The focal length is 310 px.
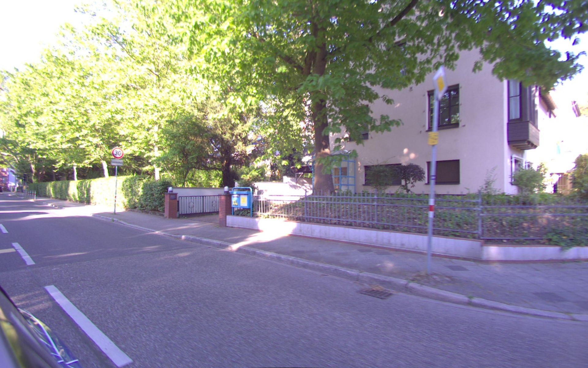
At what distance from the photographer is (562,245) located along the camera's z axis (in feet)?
18.6

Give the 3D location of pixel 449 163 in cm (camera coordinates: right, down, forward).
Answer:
(712, -84, 1360)

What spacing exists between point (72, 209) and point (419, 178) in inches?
815

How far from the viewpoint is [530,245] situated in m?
5.63

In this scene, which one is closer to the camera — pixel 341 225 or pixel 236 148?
pixel 341 225

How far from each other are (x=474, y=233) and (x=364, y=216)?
286 centimetres

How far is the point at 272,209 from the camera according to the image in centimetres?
1055

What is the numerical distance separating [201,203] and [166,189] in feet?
6.02

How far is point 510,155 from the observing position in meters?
12.5

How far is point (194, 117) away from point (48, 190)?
31363mm

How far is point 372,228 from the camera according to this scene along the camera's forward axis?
7.26 m

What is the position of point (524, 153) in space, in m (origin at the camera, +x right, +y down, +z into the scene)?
(10.91, -1.32, 14.19)

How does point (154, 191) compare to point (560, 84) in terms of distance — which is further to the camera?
point (154, 191)

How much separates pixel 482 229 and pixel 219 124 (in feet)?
48.6

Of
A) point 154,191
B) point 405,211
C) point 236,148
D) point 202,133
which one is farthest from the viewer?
point 236,148

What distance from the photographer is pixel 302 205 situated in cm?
1001

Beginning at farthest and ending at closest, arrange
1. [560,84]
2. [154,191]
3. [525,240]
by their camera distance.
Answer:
[154,191], [560,84], [525,240]

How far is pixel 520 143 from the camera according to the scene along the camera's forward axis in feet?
41.7

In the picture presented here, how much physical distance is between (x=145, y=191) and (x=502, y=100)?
17.1 m

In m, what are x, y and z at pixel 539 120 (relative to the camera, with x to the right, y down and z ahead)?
(11.11, -2.71, 13.58)

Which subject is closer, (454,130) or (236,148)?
(454,130)

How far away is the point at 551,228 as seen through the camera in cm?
631

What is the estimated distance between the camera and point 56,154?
38002 millimetres
